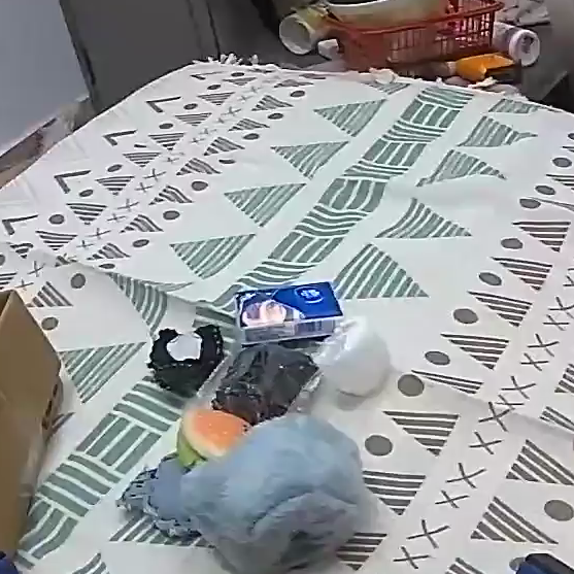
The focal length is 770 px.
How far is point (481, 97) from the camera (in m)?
0.764
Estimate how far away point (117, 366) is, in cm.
59.0
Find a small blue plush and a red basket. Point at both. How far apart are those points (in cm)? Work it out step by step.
Small blue plush: pixel (283, 499), depth: about 38.3 cm
Red basket: pixel (461, 33), depth: about 83.5 cm
Gap across the image: about 52.0 cm
Depth gap = 83.5 - 38.3 = 45.2 cm
Distance = sqrt(gap across the image^2 + depth gap^2) = sqrt(52.0^2 + 45.2^2) = 68.9 cm
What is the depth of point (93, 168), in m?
0.822
